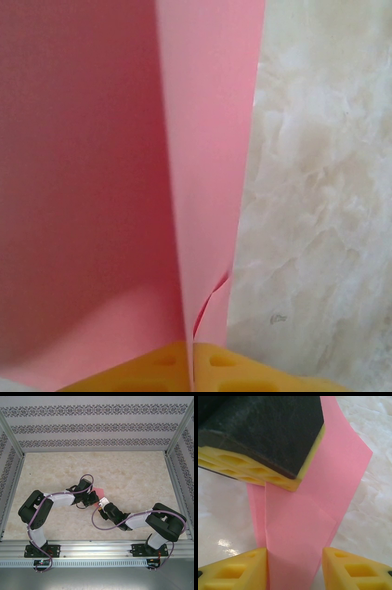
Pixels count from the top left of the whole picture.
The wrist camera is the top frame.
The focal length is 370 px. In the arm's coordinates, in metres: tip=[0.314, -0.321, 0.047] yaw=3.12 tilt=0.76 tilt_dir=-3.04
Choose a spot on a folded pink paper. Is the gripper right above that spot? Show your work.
Folded pink paper: at (59, 186)
Where the gripper would land: (133, 313)
Offset right in the picture: about -0.017 m
Offset up in the picture: about 0.043 m
Picture right, in the arm's axes = (cos(yaw), sin(yaw)) = (cos(3.12), sin(3.12)) = (-1.000, 0.022)
Picture up, in the arm's axes = (-sin(yaw), cos(yaw)) = (-0.022, -1.000)
Move = offset right * picture right + offset up * picture up = -0.017 * (-1.000, 0.022) + 0.043 * (-0.022, -1.000) = (0.016, -0.043) m
Target = tip + move = (0.314, -0.321) + (0.016, -0.043) = (0.330, -0.364) m
Distance to move = sqrt(0.016^2 + (-0.043)^2) = 0.046 m
Lined up (within 0.02 m)? 0.046 >= 0.02, so no
